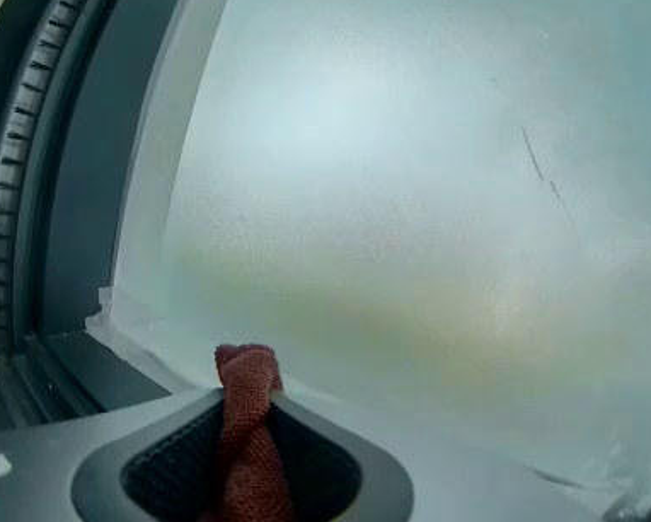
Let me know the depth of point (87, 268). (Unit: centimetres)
12.4cm.
